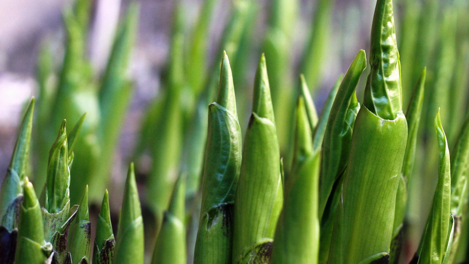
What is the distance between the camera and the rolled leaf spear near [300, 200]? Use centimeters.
about 22.9cm
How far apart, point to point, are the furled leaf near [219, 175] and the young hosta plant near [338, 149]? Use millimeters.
about 55mm
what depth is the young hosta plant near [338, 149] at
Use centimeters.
about 27.2cm
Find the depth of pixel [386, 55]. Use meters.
about 0.254m
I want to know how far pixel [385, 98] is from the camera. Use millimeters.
about 254mm
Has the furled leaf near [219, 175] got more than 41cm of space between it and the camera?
no
